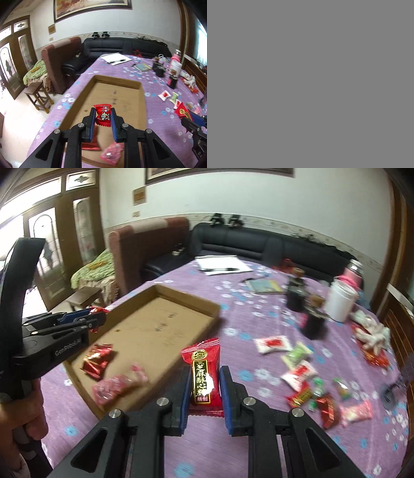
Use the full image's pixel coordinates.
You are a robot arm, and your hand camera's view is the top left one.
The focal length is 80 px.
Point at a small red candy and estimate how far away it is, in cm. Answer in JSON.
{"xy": [103, 115], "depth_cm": 11.3}
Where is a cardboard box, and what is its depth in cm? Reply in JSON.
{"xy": [117, 83], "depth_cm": 32.5}
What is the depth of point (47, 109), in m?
1.073
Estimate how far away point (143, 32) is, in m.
1.133
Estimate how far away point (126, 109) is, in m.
0.240
